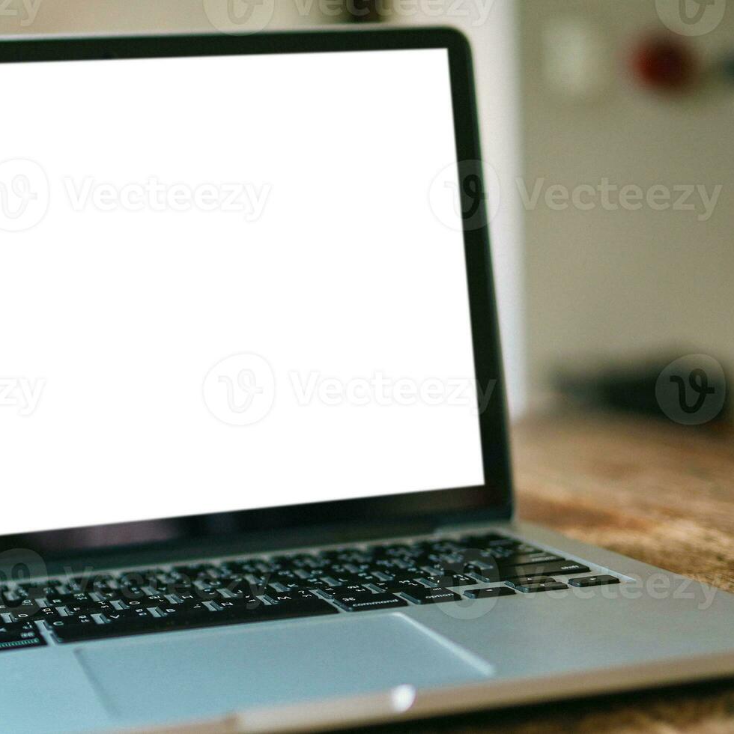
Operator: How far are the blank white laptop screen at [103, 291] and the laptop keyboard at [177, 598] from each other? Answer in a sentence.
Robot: They're about 0.116 m apart.
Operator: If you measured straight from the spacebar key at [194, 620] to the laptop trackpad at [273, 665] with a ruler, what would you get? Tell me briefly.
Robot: Approximately 0.041 m.
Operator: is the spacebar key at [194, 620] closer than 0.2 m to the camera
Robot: No
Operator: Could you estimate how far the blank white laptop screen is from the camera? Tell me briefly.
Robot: 0.451 m.
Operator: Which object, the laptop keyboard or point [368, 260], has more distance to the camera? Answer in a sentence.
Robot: Point [368, 260] is the farther one.
